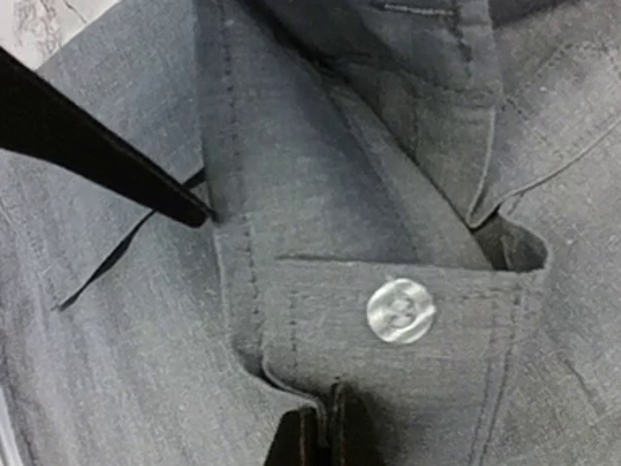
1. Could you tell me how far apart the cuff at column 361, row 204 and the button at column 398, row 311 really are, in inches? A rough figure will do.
1 in
